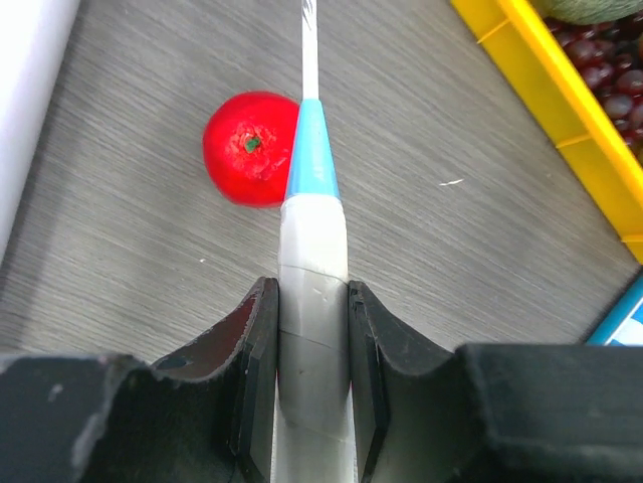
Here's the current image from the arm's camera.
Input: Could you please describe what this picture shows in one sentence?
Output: A black gripper holds a slim white and light-blue object above a grey wood-grain surface, with a round red item that looks like a tomato beneath it and part of a yellow container in the corner.
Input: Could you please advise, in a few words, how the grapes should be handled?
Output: Gently, without squeezing them.
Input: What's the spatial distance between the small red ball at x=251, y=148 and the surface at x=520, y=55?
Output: ~25.3 centimeters.
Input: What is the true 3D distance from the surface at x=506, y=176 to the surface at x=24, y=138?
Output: ~36.9 centimeters.
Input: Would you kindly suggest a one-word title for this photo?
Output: Grasp
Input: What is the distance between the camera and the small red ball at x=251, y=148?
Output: ~22.8 centimeters.
